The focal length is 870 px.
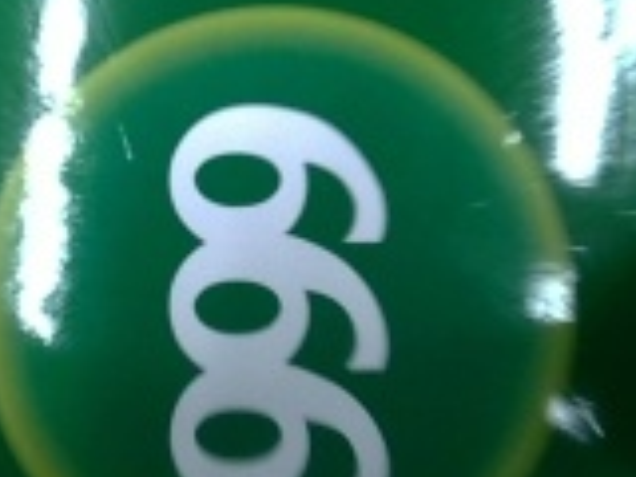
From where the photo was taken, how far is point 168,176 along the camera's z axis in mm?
70

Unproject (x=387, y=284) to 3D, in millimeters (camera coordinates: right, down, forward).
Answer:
(5, 4, 74)

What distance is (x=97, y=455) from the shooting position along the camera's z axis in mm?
72

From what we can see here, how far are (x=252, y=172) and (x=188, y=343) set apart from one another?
1.5 centimetres

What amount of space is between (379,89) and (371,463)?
31 mm

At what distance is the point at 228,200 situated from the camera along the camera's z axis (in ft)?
0.233

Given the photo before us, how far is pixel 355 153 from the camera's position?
0.236 ft

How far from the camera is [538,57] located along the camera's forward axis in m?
0.074

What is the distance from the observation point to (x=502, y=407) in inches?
3.02

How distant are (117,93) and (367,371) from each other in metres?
0.031

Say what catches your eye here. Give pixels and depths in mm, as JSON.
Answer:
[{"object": "green box", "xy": [268, 264], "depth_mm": 72}]

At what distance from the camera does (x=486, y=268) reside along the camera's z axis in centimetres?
7.5

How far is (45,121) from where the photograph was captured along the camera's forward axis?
6.8 centimetres

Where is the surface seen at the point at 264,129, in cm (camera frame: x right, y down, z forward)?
(-0.5, -0.9, 7.1)
